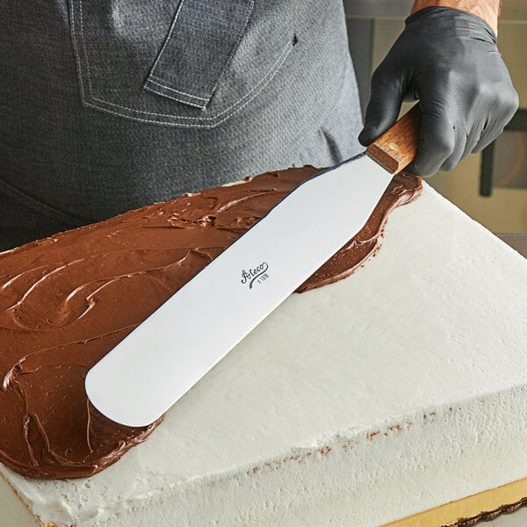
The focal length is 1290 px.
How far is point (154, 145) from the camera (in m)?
0.938
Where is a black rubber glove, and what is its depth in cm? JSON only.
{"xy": [443, 86], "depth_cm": 82.7}
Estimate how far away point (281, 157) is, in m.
0.991
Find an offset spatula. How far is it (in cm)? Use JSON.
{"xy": [246, 282], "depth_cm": 71.9}
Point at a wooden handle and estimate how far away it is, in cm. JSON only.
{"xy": [398, 142], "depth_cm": 80.1}
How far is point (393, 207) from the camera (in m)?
0.818
